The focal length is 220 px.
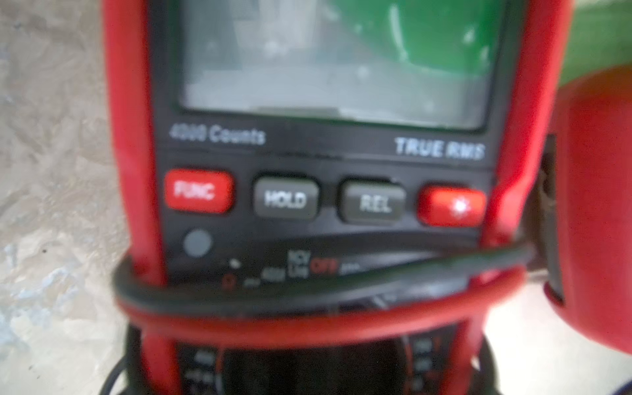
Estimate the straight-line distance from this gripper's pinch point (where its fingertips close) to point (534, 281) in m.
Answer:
0.104

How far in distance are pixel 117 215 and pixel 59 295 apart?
0.132 ft

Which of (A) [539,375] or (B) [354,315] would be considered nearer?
(B) [354,315]

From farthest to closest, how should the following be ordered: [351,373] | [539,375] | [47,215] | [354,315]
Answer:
[539,375] → [47,215] → [351,373] → [354,315]

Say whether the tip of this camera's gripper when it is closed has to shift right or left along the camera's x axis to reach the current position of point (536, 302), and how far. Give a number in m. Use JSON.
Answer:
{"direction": "right", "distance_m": 0.106}

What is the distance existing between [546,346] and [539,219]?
0.061 m

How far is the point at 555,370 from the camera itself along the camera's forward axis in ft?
0.353

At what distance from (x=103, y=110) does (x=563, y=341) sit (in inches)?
8.58

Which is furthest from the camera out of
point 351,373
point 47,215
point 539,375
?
point 539,375

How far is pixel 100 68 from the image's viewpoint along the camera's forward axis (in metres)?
0.076

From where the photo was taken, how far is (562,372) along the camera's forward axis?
4.25 inches

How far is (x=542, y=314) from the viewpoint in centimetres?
10.2

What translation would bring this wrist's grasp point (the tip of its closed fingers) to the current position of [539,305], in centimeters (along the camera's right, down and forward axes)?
(10.7, -0.1, 0.6)

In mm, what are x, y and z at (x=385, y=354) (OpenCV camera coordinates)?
(14, 27, 39)

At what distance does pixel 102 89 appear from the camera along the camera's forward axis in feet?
0.254

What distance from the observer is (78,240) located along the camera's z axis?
8.5 centimetres

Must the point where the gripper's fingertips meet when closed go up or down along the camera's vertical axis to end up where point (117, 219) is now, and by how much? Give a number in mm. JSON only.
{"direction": "up", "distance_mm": 41}

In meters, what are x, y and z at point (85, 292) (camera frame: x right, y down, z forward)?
(-0.088, 0.038, 0.088)

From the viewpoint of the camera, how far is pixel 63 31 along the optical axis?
74 millimetres

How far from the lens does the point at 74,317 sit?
0.293 feet

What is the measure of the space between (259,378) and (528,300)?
123 millimetres

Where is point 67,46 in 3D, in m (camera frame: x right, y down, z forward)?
(-0.081, -0.046, 0.075)

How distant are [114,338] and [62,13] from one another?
0.114 metres

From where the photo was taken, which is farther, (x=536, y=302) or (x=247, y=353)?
(x=536, y=302)

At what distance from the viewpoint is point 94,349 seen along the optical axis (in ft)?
0.301

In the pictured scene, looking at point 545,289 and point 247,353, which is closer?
point 247,353

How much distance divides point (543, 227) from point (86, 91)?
18.3 centimetres
